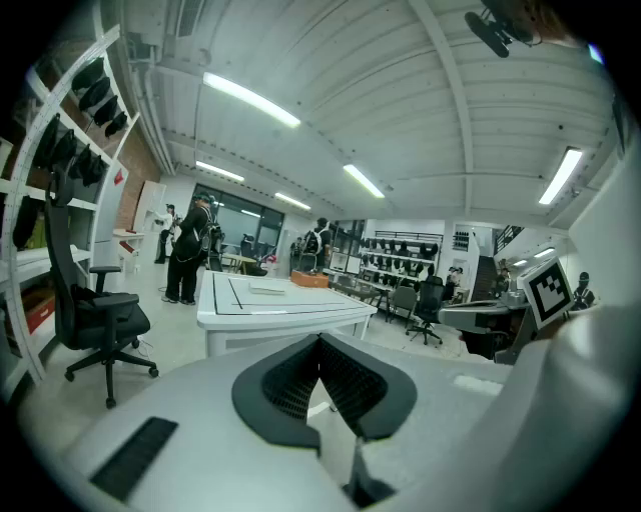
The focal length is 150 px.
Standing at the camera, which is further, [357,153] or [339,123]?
[357,153]

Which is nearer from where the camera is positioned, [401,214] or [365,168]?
[365,168]

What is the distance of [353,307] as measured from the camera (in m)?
0.740

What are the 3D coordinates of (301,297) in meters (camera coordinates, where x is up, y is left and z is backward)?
(-0.197, 0.091, -0.738)

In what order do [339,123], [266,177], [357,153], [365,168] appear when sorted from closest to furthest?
[339,123], [357,153], [365,168], [266,177]

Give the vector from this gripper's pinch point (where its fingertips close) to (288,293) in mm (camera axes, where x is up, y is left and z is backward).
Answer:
(-128, 168, -642)

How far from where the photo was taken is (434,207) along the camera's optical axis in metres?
3.176

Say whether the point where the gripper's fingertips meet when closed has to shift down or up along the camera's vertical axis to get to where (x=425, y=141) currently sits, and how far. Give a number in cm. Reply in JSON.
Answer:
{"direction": "up", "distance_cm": 164.6}

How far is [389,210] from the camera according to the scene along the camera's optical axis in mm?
4130

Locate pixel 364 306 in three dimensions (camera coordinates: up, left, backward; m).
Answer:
(-0.265, -0.240, -0.788)

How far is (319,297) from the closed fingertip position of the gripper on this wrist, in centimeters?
71.9

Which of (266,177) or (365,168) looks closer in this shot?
(365,168)

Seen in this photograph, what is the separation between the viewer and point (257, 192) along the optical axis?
15.194 ft

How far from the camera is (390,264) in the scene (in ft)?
11.235

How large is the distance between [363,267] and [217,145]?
14.882 ft

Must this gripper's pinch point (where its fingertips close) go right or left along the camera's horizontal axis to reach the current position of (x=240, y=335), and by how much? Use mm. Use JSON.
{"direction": "left", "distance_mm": 227}

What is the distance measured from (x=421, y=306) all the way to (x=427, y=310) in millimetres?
137

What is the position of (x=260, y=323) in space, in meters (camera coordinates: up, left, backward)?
(-0.180, 0.163, -0.382)

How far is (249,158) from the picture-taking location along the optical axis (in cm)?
294.9

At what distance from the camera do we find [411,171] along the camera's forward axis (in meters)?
2.247

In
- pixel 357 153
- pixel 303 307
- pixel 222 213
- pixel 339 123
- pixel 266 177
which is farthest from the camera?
pixel 222 213

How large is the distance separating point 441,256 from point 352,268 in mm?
2232

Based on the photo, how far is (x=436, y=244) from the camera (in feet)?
9.038

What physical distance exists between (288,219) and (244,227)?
1501 millimetres

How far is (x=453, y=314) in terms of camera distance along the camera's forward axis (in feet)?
0.518

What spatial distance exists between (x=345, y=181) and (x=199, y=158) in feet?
12.733

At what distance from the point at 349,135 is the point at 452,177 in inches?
74.43
